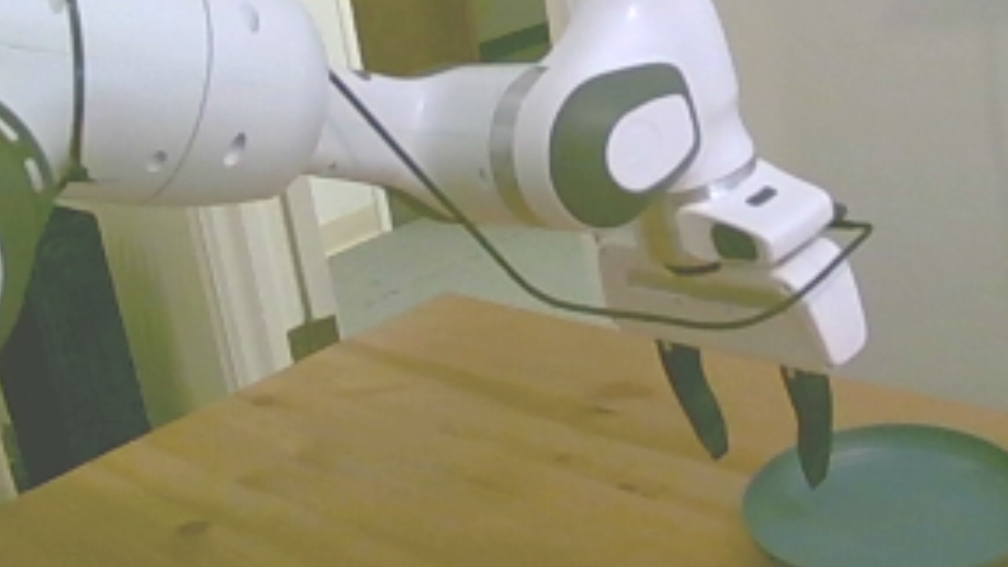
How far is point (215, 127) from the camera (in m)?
0.559
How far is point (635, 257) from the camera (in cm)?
90.5
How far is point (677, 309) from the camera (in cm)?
89.7
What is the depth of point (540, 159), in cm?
73.3
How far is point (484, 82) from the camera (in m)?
0.788
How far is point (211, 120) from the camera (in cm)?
55.7
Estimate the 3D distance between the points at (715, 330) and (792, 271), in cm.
9.9
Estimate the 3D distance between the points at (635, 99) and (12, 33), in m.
0.329
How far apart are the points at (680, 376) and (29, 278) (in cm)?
53.7
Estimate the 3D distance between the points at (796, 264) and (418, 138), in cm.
23.0
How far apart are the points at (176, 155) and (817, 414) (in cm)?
46.4
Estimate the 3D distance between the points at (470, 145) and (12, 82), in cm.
30.0
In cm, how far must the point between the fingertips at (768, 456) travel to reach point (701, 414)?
5.3
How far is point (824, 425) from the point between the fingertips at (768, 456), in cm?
6.3
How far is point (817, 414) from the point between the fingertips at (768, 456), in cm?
7.2
